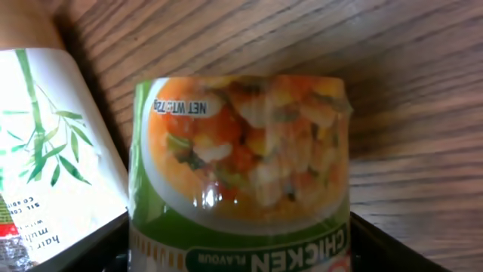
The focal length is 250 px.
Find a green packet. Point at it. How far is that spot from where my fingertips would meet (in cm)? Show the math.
Where the fingertips would meet: at (238, 224), depth ≈ 9.5 cm
Green packet: at (238, 187), depth ≈ 6.0 cm
Forward = object depth - fingertip depth = 6.0 - 9.5 = -3.5 cm
Right of the fingertips ≈ 0.0 cm
Down from the fingertips ≈ -2.2 cm
Total distance = √(forward² + right² + down²) = √((-3.5)² + 0.0² + (-2.2)²) = 4.1 cm
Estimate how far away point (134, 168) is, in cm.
7.2
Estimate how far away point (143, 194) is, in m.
0.068
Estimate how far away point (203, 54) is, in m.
0.127
